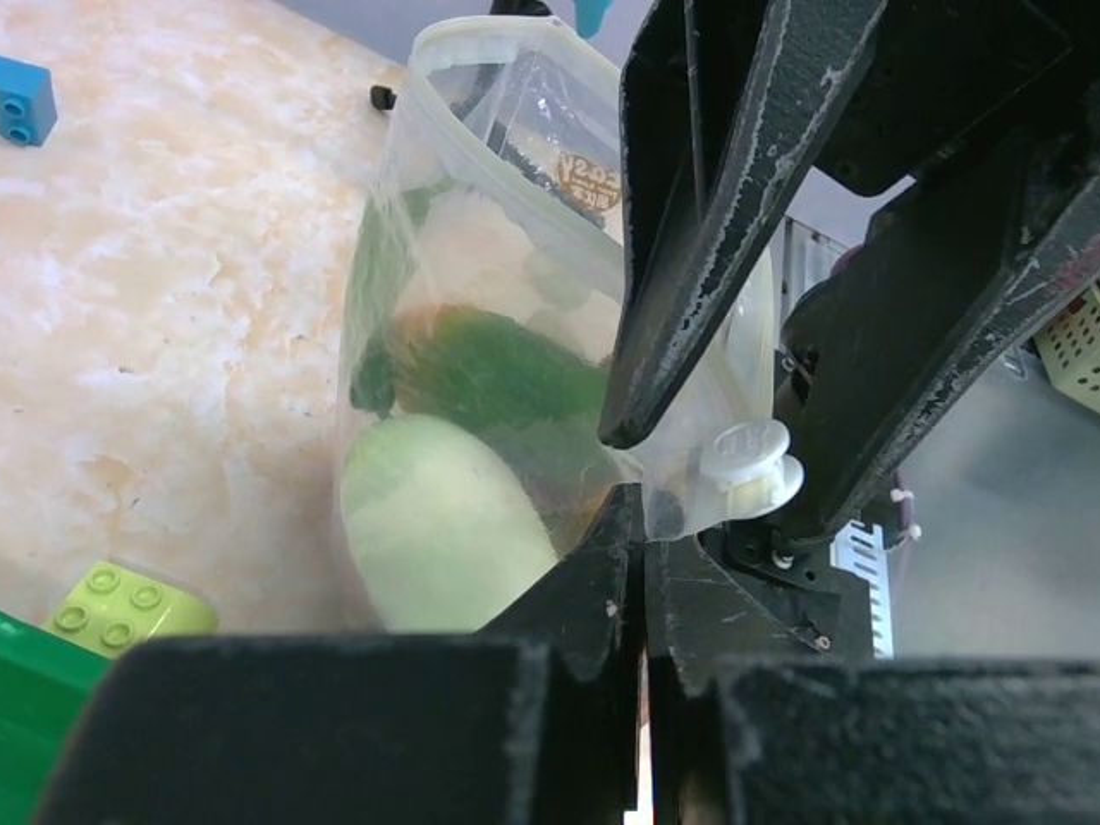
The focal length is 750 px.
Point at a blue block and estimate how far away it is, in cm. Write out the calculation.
Position in the image: (14, 85)
Opposite edges: (10, 59), (23, 145)
Apparent size = √((23 - 10)² + (145 - 59)²) = 87 px
True size ≈ 4.4 cm
Distance from the camera = focal length × true size / apparent size = 750 × 4.4 / 87 = 37.9 cm
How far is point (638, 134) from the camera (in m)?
0.136
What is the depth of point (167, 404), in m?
0.349
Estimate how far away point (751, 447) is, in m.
0.119
